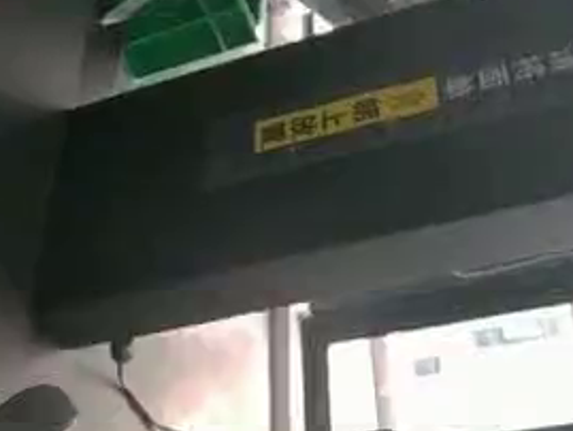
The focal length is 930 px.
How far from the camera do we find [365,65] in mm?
452

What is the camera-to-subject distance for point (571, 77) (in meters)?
0.41

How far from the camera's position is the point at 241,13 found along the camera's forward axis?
2.113 feet

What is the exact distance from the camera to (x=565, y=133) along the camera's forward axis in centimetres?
39.4
